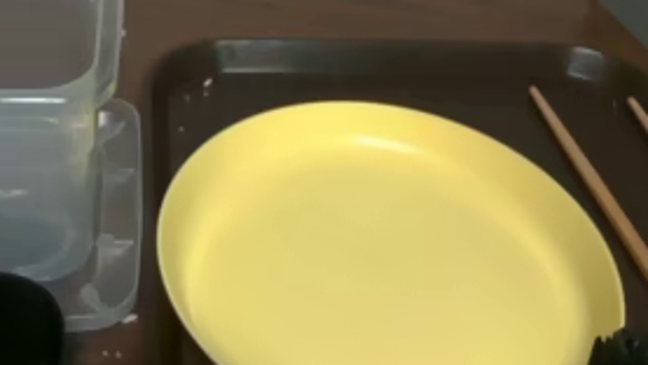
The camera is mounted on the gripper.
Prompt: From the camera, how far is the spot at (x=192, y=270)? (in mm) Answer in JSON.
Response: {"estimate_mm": 304}

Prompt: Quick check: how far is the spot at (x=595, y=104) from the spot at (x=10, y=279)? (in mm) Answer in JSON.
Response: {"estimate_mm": 338}

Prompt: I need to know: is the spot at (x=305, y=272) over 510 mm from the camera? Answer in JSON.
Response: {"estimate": false}

